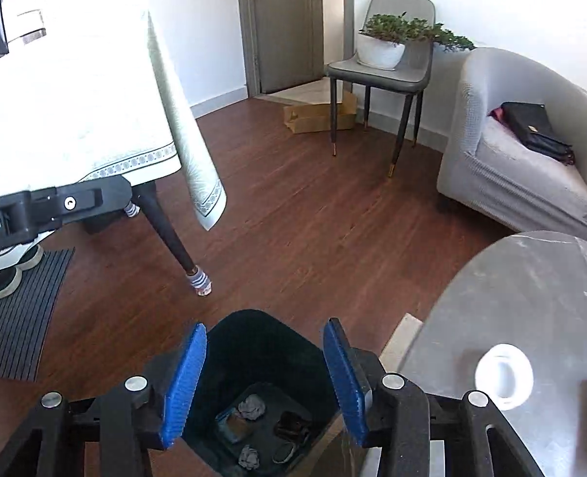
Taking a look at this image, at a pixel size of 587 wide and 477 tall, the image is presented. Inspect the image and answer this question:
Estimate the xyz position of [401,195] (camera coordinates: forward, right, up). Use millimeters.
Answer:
(1156, 442, 175)

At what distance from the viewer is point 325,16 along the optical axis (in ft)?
7.08

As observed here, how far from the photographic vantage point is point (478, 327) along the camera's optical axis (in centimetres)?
16.4

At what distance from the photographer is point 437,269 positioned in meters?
0.88

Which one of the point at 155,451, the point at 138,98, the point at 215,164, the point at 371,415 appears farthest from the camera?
the point at 215,164

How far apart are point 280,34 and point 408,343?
2302 mm

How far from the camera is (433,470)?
0.10 m

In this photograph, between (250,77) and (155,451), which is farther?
(250,77)

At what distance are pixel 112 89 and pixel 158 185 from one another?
0.97 m

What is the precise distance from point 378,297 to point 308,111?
48.30 inches

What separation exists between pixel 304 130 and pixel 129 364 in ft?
4.66

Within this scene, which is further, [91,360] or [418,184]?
[418,184]

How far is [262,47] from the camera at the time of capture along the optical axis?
1936mm

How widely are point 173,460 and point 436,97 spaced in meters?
1.77

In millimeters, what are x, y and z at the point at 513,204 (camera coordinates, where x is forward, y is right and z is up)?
(799, 743, 118)

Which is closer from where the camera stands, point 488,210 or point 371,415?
point 371,415

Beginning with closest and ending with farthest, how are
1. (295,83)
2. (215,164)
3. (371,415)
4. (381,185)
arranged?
(371,415)
(381,185)
(215,164)
(295,83)

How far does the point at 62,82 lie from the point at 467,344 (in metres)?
0.52

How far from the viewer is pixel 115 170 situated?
400 millimetres

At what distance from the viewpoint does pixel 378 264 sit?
89.6cm

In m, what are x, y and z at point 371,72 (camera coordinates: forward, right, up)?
(1.065, 0.336, 0.681)

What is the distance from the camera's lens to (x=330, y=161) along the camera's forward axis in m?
1.35

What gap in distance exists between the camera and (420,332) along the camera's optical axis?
0.17 m
